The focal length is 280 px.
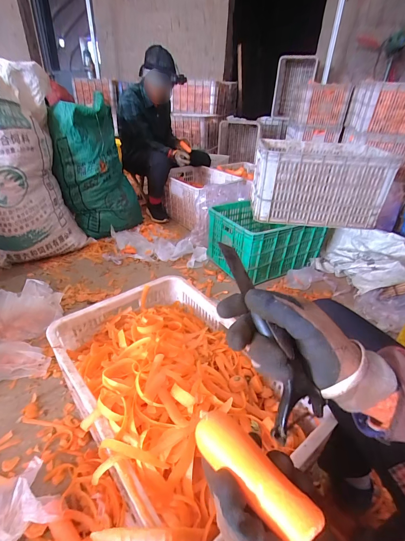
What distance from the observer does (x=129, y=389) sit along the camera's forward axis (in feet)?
1.554

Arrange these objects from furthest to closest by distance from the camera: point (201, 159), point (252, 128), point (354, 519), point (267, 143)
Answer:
point (252, 128), point (201, 159), point (267, 143), point (354, 519)

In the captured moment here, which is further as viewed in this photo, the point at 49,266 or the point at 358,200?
the point at 49,266

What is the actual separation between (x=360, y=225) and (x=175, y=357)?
977 millimetres

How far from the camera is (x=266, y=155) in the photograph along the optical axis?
3.505ft

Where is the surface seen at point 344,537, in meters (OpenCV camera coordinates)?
(0.270, 0.506, 0.532)

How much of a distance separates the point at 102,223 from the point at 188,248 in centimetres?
48.8

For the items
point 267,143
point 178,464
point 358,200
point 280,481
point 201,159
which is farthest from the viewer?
point 201,159

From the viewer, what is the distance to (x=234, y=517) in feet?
0.714

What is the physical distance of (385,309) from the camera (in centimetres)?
103.0

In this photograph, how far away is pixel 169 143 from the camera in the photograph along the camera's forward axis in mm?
1945

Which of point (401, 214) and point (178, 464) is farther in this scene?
point (401, 214)

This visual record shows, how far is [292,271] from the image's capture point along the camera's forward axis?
130.1 centimetres

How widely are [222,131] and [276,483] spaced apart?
284.3 centimetres

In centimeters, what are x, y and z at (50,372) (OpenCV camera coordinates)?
(-44.9, 30.1, 82.6)

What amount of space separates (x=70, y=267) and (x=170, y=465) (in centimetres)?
111.0

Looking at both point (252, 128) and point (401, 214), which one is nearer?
point (401, 214)

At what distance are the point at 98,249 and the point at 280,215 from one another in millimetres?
918

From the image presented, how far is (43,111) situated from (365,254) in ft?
5.150

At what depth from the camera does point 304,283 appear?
1263 millimetres

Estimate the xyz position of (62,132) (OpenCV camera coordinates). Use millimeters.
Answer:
(-637, -627, 1275)

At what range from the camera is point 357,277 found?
46.59 inches

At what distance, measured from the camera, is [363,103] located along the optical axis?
1.711 metres
